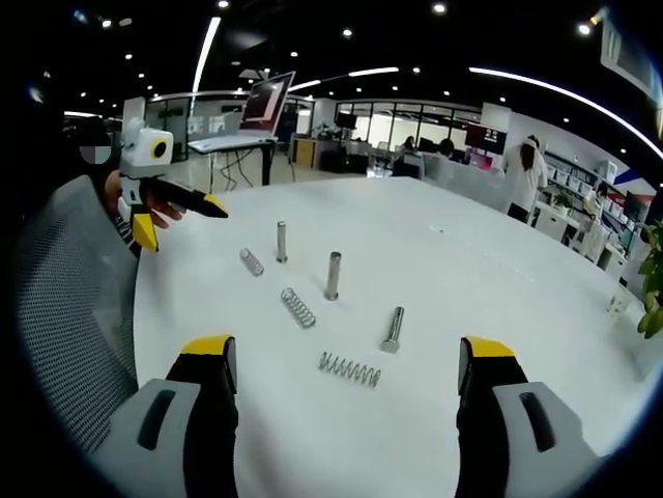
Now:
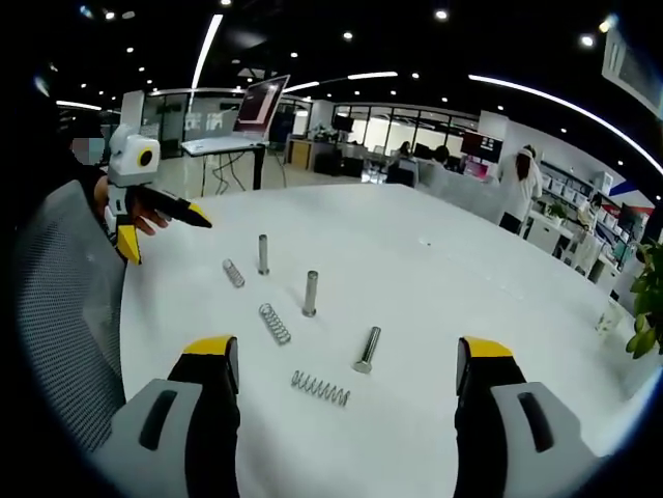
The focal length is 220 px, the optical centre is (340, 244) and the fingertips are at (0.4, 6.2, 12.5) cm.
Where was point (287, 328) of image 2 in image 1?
[311, 311]
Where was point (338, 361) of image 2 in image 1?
[364, 341]
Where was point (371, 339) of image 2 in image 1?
[396, 319]
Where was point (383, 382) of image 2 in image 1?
[411, 360]
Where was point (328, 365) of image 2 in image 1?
[356, 346]
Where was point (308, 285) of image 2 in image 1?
[330, 268]
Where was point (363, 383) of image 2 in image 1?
[390, 362]
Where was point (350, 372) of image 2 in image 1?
[377, 352]
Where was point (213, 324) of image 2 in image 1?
[232, 314]
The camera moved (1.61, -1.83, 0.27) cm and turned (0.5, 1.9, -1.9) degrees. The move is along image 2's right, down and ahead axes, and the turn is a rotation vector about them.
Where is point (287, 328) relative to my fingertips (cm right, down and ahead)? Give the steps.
Match in image 1: (311, 311)
Lens distortion: too large to triangulate
Depth ≈ 22.6 cm
Right of the camera ≈ -5.9 cm
Down from the camera ≈ 9.3 cm
Offset = (right, down, depth) - fingertips = (-5.9, 9.3, 22.6) - (0.4, 6.2, 12.5) = (-6.3, 3.1, 10.1) cm
Between the fingers? no
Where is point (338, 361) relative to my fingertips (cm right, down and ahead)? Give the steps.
Match in image 1: (364, 341)
Lens distortion: too large to triangulate
Depth ≈ 19.8 cm
Right of the camera ≈ -0.2 cm
Down from the camera ≈ 11.7 cm
Offset = (right, down, depth) - fingertips = (-0.2, 11.7, 19.8) - (0.4, 6.2, 12.5) = (-0.6, 5.5, 7.3) cm
Between the fingers? no
